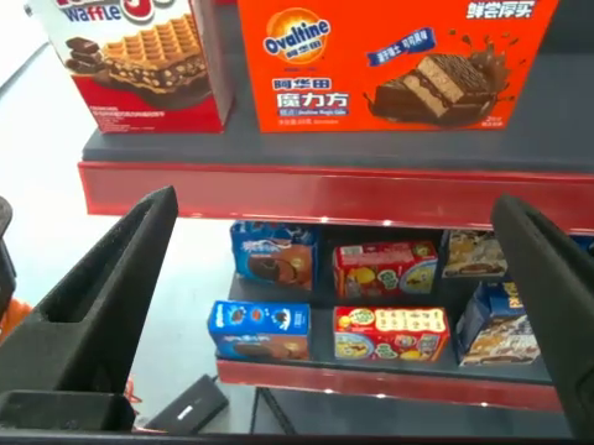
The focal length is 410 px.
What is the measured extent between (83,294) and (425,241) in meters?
0.501

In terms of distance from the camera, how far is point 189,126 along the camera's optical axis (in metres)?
0.263

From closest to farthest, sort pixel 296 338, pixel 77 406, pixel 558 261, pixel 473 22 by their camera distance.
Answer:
pixel 77 406, pixel 558 261, pixel 473 22, pixel 296 338

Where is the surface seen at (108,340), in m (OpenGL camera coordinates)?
(-0.039, -0.025, -0.084)

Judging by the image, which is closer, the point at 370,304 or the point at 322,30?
the point at 322,30

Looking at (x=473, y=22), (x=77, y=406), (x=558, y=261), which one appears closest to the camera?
(x=77, y=406)

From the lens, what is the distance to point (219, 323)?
48.4cm

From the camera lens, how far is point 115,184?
0.263 m

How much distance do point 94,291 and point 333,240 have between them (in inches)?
19.47

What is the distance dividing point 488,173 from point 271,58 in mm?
143

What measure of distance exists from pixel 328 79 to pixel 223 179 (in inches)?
3.44

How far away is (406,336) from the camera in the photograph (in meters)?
0.475

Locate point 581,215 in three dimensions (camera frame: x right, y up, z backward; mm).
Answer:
(168, 4, -236)

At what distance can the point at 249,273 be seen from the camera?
1.954 ft

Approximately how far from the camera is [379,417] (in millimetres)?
821

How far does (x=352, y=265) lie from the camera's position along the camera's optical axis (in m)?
0.534

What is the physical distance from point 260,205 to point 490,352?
382mm

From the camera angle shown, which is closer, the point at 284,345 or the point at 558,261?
the point at 558,261

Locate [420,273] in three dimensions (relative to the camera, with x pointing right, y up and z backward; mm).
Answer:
(166, -69, -541)

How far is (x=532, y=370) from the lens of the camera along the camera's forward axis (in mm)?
501

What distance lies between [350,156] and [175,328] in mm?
927

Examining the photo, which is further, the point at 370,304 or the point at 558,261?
the point at 370,304

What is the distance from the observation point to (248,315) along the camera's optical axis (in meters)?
0.486
